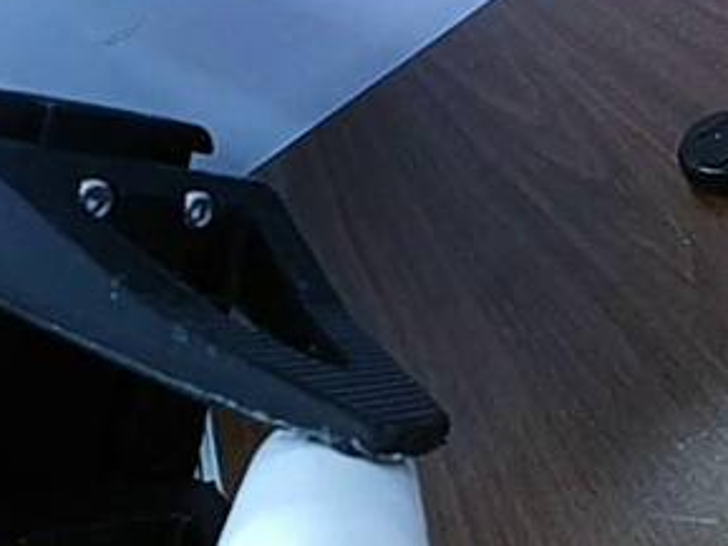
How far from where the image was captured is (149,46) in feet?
2.19

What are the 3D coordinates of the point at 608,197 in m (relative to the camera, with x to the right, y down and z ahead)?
(0.136, -0.039, 0.463)

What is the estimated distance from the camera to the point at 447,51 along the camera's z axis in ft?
2.13

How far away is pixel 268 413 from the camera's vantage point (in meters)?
0.10

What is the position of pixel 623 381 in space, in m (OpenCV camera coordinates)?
(0.121, 0.052, 0.385)

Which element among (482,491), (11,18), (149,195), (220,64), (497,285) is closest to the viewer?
(149,195)

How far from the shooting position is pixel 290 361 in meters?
0.11

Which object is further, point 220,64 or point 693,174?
point 220,64

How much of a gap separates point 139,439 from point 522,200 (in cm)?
36.7

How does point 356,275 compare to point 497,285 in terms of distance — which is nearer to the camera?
point 497,285

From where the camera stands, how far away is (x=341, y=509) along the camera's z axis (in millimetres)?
89

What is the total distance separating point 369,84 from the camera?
0.74m

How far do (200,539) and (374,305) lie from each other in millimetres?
358

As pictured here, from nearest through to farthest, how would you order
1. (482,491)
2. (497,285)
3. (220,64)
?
(482,491) < (497,285) < (220,64)

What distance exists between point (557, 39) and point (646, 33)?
74 mm

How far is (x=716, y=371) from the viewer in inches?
14.14

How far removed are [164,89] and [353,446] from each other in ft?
2.10

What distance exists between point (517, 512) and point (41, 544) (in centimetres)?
27.2

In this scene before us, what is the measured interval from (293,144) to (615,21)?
0.914 ft

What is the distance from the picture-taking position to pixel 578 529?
351 millimetres

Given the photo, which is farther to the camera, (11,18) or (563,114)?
(11,18)

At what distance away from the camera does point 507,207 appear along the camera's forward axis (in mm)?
504

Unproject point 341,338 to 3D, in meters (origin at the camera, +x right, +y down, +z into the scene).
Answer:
(-0.003, 0.009, 0.118)
